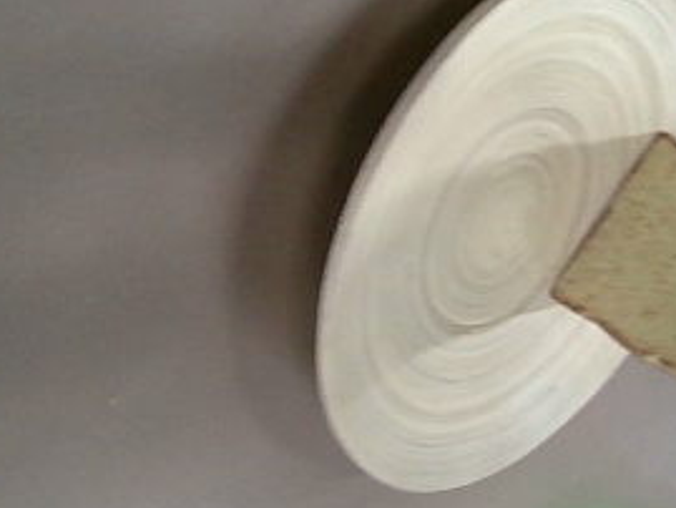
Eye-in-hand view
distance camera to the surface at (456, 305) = 518 mm.
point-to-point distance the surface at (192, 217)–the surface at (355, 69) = 96 mm.
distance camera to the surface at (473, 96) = 440 mm.
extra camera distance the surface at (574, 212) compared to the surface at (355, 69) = 130 mm.
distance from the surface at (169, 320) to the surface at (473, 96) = 167 mm.
